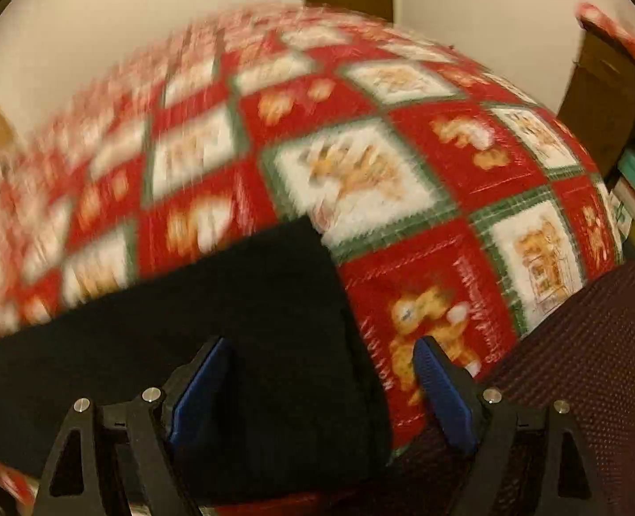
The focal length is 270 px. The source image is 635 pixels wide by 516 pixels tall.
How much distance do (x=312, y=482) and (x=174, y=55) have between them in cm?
58.7

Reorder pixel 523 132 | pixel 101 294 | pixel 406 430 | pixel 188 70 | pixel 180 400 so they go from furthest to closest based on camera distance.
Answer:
pixel 188 70 → pixel 523 132 → pixel 101 294 → pixel 406 430 → pixel 180 400

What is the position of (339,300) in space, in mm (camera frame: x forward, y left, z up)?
(121, -10, -19)

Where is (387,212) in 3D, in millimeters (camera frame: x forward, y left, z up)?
(136, -36, 24)

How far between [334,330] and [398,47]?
326 millimetres

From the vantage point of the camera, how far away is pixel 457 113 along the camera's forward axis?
0.172 meters

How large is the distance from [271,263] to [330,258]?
28 mm

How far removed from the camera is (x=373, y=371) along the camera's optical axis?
0.350 feet

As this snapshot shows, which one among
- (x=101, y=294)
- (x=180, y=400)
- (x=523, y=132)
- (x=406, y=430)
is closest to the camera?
(x=180, y=400)

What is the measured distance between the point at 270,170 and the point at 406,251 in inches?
3.56

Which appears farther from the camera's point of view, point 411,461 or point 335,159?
point 335,159

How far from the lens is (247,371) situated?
109 mm

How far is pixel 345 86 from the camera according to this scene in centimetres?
19.4

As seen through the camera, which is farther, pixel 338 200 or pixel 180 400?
pixel 338 200

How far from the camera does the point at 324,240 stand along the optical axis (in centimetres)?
13.3

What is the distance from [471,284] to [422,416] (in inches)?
2.57

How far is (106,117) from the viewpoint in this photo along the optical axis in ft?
0.844

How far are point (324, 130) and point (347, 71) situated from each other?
0.099m

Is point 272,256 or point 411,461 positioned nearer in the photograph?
point 411,461

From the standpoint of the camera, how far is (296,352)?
0.112 meters

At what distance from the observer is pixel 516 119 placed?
0.173 metres

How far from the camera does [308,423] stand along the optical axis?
0.098 meters

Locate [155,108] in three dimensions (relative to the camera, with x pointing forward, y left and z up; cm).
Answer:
(22.9, 17.7, 16.5)
